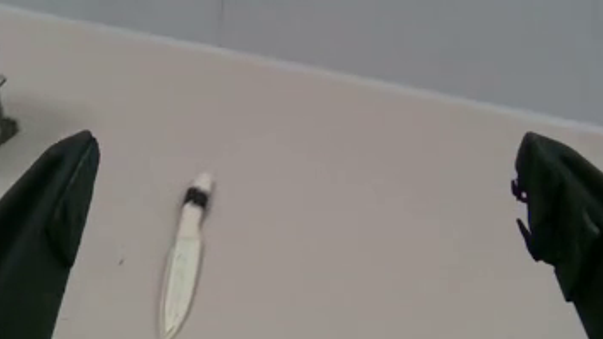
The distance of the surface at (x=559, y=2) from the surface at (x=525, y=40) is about six centimetres.
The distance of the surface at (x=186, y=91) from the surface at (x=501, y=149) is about thirty-seven centimetres.
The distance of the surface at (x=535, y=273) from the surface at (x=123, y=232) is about thirty-six centimetres.
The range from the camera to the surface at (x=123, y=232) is forty-six centimetres.
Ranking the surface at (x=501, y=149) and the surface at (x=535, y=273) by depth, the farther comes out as the surface at (x=501, y=149).
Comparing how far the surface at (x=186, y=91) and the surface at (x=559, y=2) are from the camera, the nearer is the surface at (x=186, y=91).
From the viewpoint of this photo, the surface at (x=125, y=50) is seventy-one centimetres away.
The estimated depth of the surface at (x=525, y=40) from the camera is seventy-eight centimetres.
